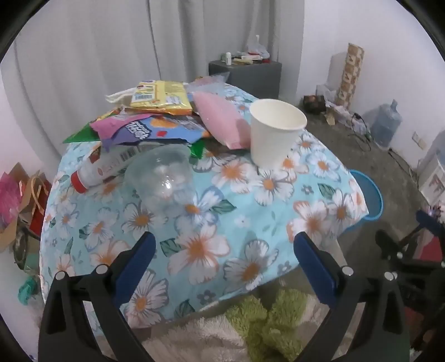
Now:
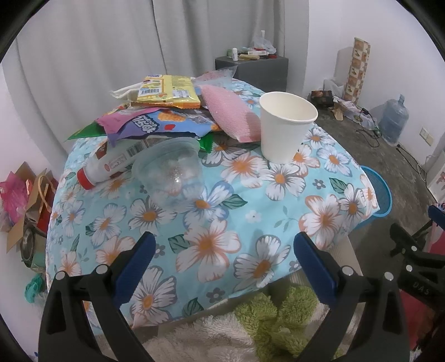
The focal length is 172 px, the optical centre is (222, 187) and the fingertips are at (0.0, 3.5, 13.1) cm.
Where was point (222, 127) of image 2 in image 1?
[213, 134]
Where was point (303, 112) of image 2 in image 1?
[293, 120]
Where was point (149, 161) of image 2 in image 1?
[142, 166]
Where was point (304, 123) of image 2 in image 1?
[293, 131]
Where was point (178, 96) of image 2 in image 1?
[171, 103]
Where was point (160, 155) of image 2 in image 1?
[153, 161]
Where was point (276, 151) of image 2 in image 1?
[266, 157]
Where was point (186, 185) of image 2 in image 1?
[178, 190]
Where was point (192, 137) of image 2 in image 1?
[183, 143]
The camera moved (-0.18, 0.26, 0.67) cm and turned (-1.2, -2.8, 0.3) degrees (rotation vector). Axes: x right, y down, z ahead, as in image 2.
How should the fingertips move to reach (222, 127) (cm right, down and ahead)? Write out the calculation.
Same point in image 1: (213, 134)
Lens distortion: small
Without the rotation = (213, 134) rotated by (1.2, 2.8, -0.3) degrees = (221, 130)
Parallax in y = 130 − 127 = 3 px, too small to triangulate
Depth by eye ≈ 24.8 cm
Right of the camera ≈ 0.1 cm
Down from the camera ≈ -8.9 cm
From the fingertips = (right, down, depth) − fingertips = (0.1, -8.9, 24.8) − (0.0, 3.5, 13.1) = (0.1, -12.4, 11.7) cm
Between the fingers? no
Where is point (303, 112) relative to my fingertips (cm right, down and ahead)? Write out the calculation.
Same point in image 1: (293, 120)
Lens distortion: too large to triangulate
Depth by eye ≈ 21.5 cm
Right of the camera ≈ 11.9 cm
Down from the camera ≈ -11.0 cm
From the fingertips = (right, down, depth) − fingertips = (11.9, -11.0, 21.5) − (0.0, 3.5, 13.1) = (11.9, -14.5, 8.4) cm
Between the fingers? no
